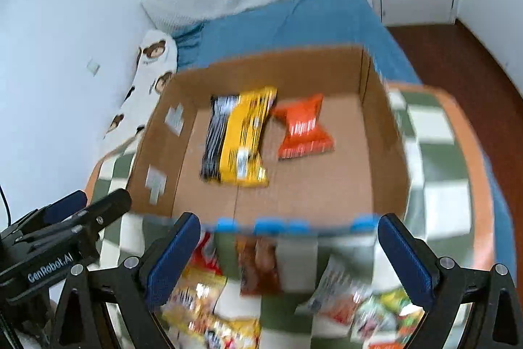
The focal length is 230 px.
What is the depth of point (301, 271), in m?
0.268
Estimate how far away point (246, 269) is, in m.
0.282
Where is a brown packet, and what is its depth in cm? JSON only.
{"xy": [259, 264], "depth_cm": 28.2}
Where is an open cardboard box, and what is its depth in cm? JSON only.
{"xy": [384, 137], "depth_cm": 26.8}
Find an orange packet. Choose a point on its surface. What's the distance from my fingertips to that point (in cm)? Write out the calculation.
Where the fingertips would meet: pixel (289, 213), depth ≈ 12.9 cm
Orange packet: pixel (304, 130), depth ≈ 33.1 cm
Forward = object depth − fingertip depth = 33.1 − 12.9 = 20.2 cm
Right of the fingertips ≈ 2.4 cm
Down from the fingertips ≈ -6.7 cm
Distance = √(forward² + right² + down²) = √(20.2² + 2.4² + (-6.7)²) = 21.4 cm
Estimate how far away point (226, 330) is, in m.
0.249
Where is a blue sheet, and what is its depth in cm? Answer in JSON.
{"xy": [308, 20], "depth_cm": 107.0}
